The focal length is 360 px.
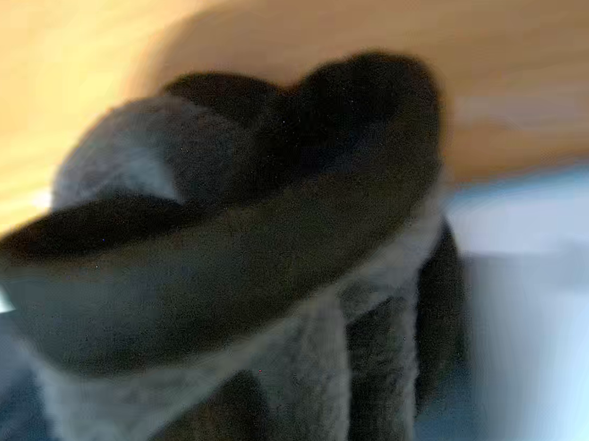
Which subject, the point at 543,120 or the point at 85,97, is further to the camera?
the point at 85,97

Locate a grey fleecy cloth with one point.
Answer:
[241,281]

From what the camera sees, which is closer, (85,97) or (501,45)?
(501,45)

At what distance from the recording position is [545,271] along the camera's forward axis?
7.3 cm

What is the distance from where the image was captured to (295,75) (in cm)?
7.6

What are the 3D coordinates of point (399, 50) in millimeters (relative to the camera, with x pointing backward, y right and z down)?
(-71, 19, -29)

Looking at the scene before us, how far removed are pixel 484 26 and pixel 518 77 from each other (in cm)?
1.0

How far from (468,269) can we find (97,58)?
0.096 metres

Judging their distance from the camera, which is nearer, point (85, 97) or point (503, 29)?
point (503, 29)

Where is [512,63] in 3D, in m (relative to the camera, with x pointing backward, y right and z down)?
(-0.067, 0.037, -0.025)

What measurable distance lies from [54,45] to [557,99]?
11.0 cm

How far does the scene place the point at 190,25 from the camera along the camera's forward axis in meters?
0.079

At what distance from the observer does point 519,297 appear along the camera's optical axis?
76 mm

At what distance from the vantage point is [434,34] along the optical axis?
0.069 metres

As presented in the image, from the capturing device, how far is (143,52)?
0.083 m

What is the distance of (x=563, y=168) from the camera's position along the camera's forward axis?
0.069m

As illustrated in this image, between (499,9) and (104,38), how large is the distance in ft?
0.270

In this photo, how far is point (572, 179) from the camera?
0.226 feet
